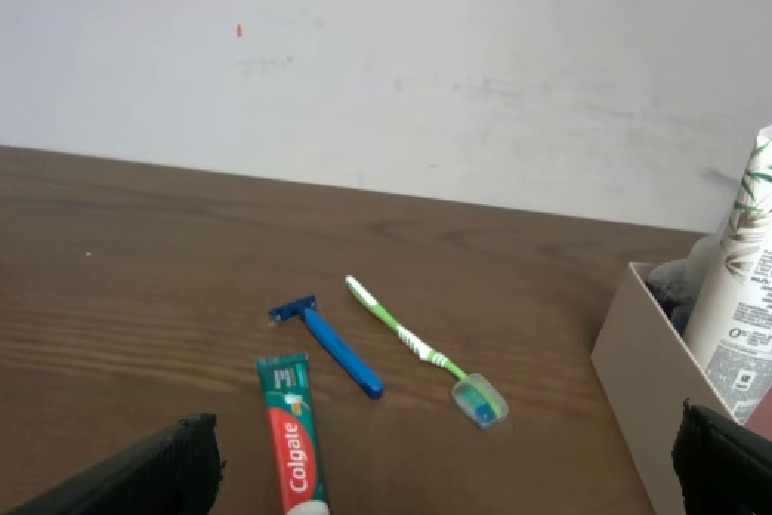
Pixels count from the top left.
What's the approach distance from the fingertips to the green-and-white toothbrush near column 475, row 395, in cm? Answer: 18 centimetres
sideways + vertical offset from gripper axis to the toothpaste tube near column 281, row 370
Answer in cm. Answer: 10 centimetres left and 13 centimetres down
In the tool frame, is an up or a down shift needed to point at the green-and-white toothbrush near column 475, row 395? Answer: down
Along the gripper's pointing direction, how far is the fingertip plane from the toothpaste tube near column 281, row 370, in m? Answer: 0.18 metres
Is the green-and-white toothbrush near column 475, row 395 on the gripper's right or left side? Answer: right
